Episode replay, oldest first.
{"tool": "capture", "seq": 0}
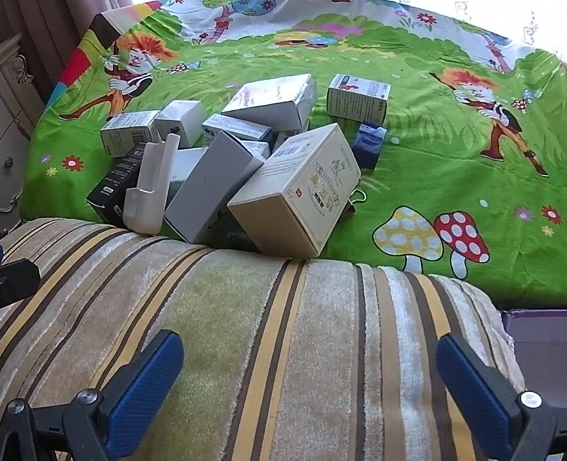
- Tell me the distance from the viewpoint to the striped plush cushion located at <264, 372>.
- Depth: 11.7 cm.
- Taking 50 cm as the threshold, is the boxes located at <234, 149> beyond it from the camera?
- No
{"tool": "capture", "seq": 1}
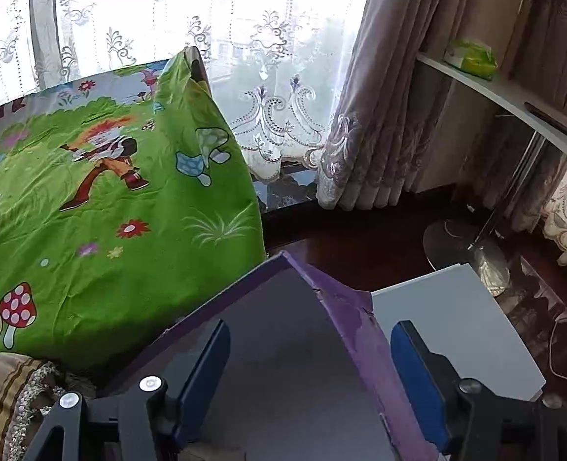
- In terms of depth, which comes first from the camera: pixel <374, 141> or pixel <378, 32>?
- That would be pixel <378, 32>.
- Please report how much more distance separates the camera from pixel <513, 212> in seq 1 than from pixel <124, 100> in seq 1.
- By about 63.6 cm.
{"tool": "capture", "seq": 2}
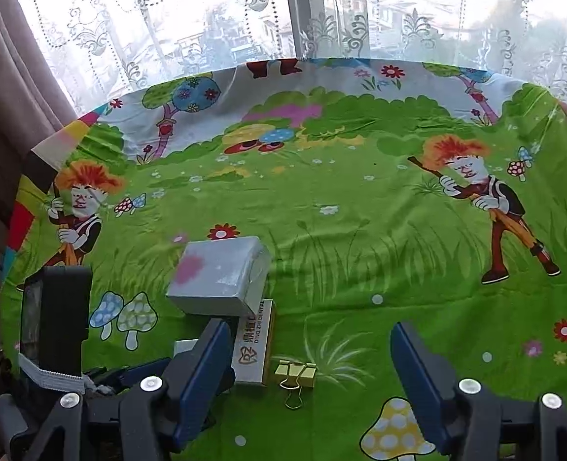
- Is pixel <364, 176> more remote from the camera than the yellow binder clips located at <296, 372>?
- Yes
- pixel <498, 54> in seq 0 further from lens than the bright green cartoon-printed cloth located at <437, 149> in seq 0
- Yes
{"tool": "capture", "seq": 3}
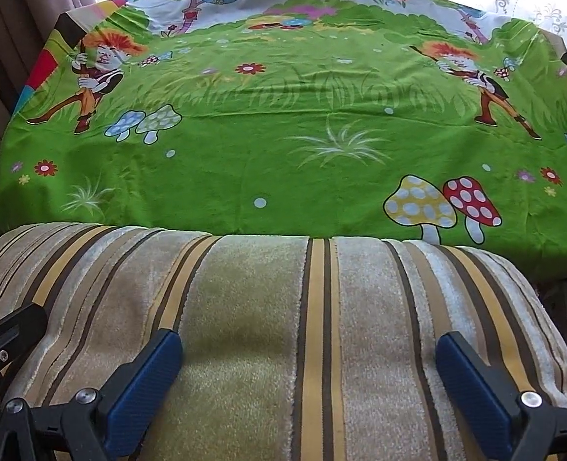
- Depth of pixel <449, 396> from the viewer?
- About 8.4 cm from the camera.
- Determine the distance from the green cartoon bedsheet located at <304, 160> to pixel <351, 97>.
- It's about 11.6 cm.
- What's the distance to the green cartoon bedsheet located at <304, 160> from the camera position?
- I'd say 26.5 cm.
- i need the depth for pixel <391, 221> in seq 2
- The camera is 32.6 cm from pixel <391, 221> in seq 2.
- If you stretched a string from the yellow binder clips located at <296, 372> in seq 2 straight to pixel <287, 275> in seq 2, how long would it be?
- Approximately 10.2 cm.
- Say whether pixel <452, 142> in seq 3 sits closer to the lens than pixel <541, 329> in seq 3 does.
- No
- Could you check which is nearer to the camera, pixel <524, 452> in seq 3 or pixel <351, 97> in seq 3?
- It's pixel <524, 452> in seq 3.
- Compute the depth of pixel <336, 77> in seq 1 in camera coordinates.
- Looks like 89.5 cm.
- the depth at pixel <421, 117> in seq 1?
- About 91.2 cm from the camera.
